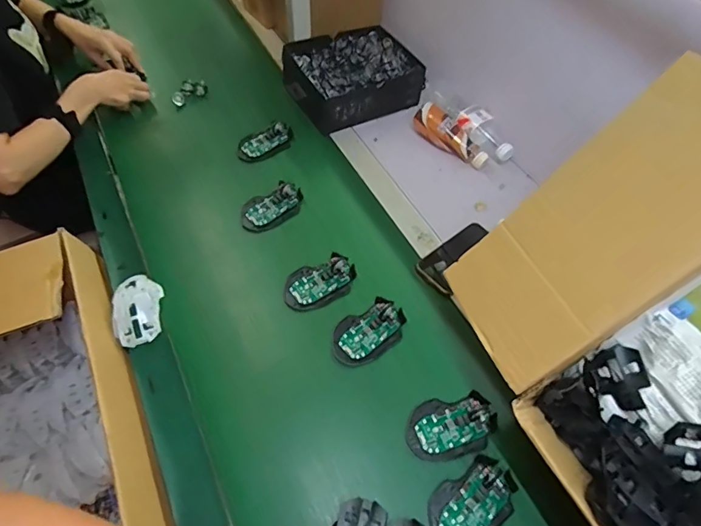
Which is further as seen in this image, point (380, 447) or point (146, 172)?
point (146, 172)

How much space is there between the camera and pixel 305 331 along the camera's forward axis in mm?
679

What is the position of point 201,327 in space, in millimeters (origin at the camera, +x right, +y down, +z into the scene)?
(-213, 93, 658)

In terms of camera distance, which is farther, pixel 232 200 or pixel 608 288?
pixel 232 200

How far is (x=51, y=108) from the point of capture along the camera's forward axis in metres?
0.79

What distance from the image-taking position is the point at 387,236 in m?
0.76

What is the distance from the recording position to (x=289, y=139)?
0.87 m

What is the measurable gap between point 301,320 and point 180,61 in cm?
74.6

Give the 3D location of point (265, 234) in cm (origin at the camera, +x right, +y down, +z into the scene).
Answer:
(-14.0, -4.6, 75.5)

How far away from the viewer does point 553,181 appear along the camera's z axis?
0.52 metres

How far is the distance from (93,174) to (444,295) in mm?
615

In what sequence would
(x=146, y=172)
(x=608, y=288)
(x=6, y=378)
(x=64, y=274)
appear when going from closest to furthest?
1. (x=608, y=288)
2. (x=64, y=274)
3. (x=6, y=378)
4. (x=146, y=172)

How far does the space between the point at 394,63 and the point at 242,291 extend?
55.0cm

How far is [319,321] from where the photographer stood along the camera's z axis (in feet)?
2.24

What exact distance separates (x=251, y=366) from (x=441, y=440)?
280 millimetres

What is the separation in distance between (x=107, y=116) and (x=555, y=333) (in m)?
0.86

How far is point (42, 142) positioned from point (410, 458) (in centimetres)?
75.8

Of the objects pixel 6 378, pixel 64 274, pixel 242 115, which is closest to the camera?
pixel 64 274

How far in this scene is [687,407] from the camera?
449 millimetres

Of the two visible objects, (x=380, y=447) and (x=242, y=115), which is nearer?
(x=380, y=447)

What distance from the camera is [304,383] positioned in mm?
675

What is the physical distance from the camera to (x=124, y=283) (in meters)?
0.67

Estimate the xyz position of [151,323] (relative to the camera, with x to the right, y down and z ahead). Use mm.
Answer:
(-273, 83, 630)
